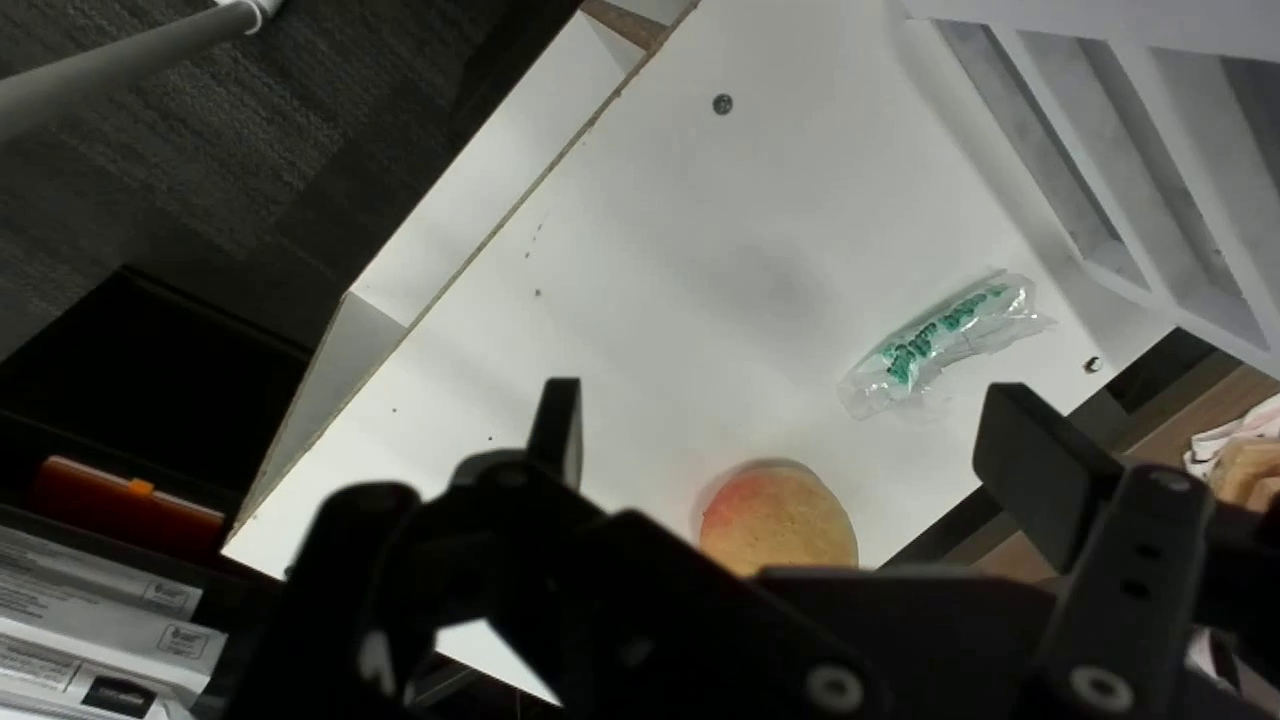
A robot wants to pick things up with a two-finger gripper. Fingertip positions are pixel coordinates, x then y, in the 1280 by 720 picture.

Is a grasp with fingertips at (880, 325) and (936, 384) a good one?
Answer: Yes

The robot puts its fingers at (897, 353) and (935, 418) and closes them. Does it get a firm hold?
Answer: No

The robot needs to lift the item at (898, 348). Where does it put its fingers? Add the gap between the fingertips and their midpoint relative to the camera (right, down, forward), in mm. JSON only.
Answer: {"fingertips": [[918, 297], [966, 364]], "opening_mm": 50, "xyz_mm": [142, -15, 347]}

